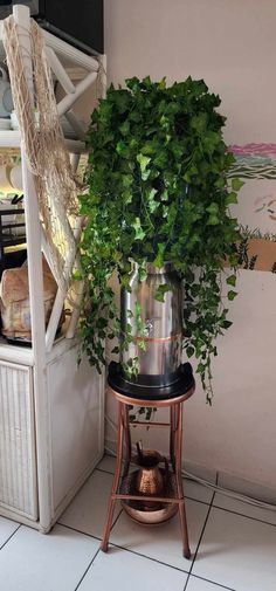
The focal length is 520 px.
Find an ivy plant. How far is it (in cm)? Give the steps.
Location: (158, 208)
Edges: (156, 82), (209, 400)
Size in the image = sqrt((209 - 156)^2 + (400 - 82)^2) = 322 px
Actual size: about 107.0 cm
Distance from the camera = focal length * actual size / size in the image = 520 * 107.0 / 322 = 172.8 cm
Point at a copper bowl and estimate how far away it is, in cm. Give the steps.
Location: (144, 507)
Edges: (121, 490), (177, 512)
Size in the image = sqrt((177 - 121)^2 + (512 - 490)^2) = 60 px
Actual size: about 25.0 cm
Distance from the camera = focal length * actual size / size in the image = 520 * 25.0 / 60 = 216.7 cm
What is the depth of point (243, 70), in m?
2.00
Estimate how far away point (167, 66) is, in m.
2.12
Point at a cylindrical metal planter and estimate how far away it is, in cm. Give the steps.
Location: (154, 325)
Edges: (152, 265), (156, 385)
Size in the image = sqrt((156 - 152)^2 + (385 - 265)^2) = 120 px
Actual size: about 43.4 cm
Distance from the camera = focal length * actual size / size in the image = 520 * 43.4 / 120 = 188.1 cm
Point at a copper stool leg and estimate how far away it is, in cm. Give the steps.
Location: (180, 481)
Edges: (177, 404), (185, 557)
Size in the image = sqrt((185 - 177)^2 + (557 - 404)^2) = 153 px
Actual size: about 60.4 cm
Distance from the camera = focal length * actual size / size in the image = 520 * 60.4 / 153 = 205.3 cm
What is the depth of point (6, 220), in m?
2.09
